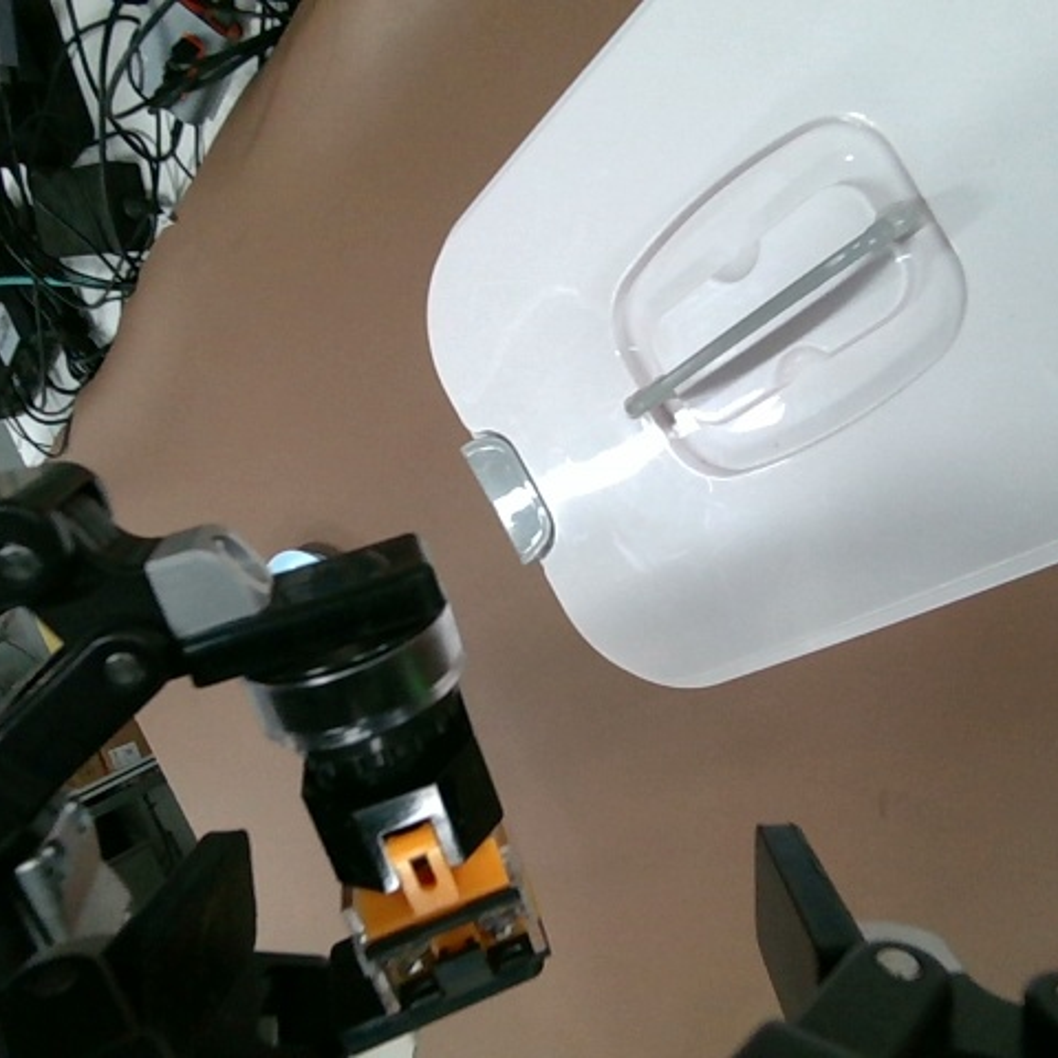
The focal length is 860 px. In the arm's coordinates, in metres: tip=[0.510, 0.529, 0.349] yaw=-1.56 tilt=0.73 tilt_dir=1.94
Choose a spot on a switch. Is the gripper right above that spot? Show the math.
Switch: at (428, 865)
Going straight down, the gripper lands at: (504, 842)
Gap right in the image ≈ 0.012 m, ignoring height (the point only appears left of the landing spot because of the viewpoint)
Gap up in the image ≈ 0.021 m, ignoring height (the point only appears below the landing spot because of the viewpoint)
Image right, in the arm's axes = (cos(yaw), sin(yaw)) = (cos(-1.56), sin(-1.56)) = (0.011, -1.000)
Image up, in the arm's axes = (-sin(yaw), cos(yaw)) = (1.000, 0.011)
Move = gap right × image right + gap up × image up = 0.012 × (0.011, -1.000) + 0.021 × (1.000, 0.011) = (0.021, -0.012) m
Goal = tip + move = (0.510, 0.529) + (0.021, -0.012) = (0.531, 0.517) m
Length of the move = √(0.021² + (-0.012)²) = 0.024 m
Lined up (within 0.02 m)? 0.024 ≥ 0.02, so no
